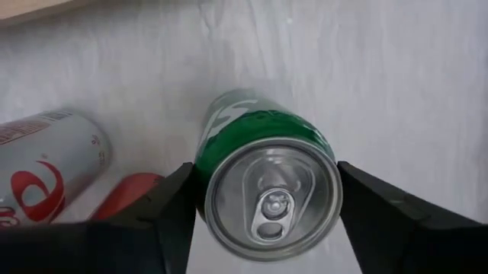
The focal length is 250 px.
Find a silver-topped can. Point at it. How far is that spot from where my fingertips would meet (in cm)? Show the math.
Where the fingertips would meet: at (265, 178), depth ~ 10.9 cm
Silver-topped can: at (268, 177), depth ~ 9.2 cm
Forward = object depth - fingertip depth = 9.2 - 10.9 = -1.7 cm
Right of the fingertips ~ 0.0 cm
Down from the fingertips ~ -0.3 cm
Distance = sqrt(forward**2 + right**2 + down**2) = sqrt((-1.7)**2 + 0.0**2 + (-0.3)**2) = 1.7 cm
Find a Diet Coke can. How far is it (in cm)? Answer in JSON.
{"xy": [55, 147], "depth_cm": 13.8}
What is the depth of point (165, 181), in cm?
8.6
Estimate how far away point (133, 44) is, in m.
0.18
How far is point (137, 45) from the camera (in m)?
0.18
